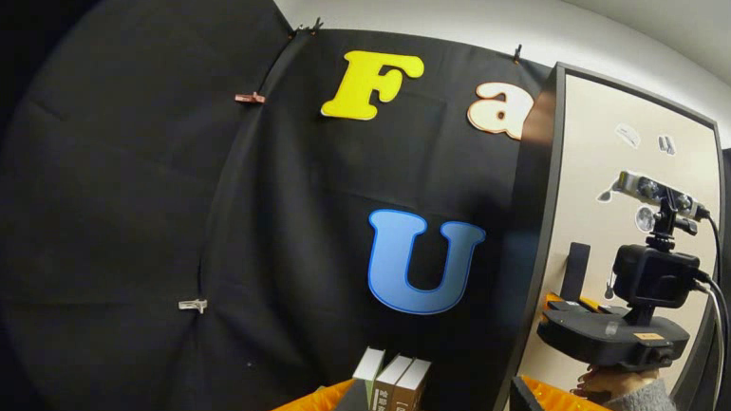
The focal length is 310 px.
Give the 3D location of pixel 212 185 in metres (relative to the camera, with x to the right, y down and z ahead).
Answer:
(-0.440, -0.075, 0.788)

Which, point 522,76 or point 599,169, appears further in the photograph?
point 522,76

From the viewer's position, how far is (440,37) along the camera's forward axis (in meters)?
0.987

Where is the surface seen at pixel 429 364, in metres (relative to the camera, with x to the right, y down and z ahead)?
(0.118, 0.374, 0.538)

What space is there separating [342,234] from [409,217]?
0.642 feet

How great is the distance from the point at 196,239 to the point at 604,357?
87.8cm

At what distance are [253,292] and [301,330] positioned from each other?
18.9 cm

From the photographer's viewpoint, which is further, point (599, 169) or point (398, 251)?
point (398, 251)

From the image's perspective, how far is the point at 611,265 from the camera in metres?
0.339

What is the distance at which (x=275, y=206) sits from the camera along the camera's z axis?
33.65 inches

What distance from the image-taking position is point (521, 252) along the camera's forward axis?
46.3 cm

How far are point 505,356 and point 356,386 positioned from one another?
36.8 centimetres

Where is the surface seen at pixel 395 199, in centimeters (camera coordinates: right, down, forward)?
(8.3, -1.8, 85.0)

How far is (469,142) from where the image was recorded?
865 millimetres

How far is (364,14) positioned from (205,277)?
3.989 feet

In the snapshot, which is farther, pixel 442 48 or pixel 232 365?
pixel 442 48

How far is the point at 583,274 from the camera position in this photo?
1.063 ft

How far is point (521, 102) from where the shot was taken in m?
0.882

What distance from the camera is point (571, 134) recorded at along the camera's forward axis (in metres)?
0.400

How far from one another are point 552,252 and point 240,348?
0.882m

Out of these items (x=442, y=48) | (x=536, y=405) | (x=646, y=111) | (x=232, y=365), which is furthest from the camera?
(x=442, y=48)

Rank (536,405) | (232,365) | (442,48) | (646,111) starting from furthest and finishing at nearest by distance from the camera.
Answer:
(442,48) > (232,365) > (646,111) > (536,405)

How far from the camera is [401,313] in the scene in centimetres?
78.8
